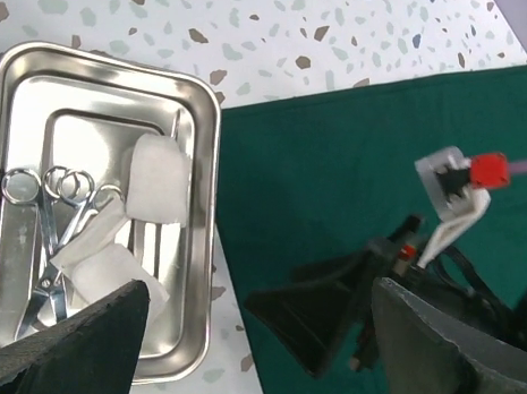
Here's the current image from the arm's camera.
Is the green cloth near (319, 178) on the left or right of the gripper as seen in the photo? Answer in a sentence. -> To bring the tool in line with the green cloth, nudge it right.
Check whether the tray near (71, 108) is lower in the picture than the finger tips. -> No.
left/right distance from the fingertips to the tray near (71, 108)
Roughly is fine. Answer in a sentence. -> I need to move sideways to line up with the tray, and the move is 16 centimetres to the left.
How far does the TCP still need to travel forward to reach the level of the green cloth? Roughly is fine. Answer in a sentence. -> The approach-axis offset between the TCP and the green cloth is 25 centimetres.
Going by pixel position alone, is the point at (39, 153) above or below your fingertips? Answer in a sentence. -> The point at (39, 153) appears above the fingertips in the picture.
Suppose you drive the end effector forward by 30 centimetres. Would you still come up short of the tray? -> No
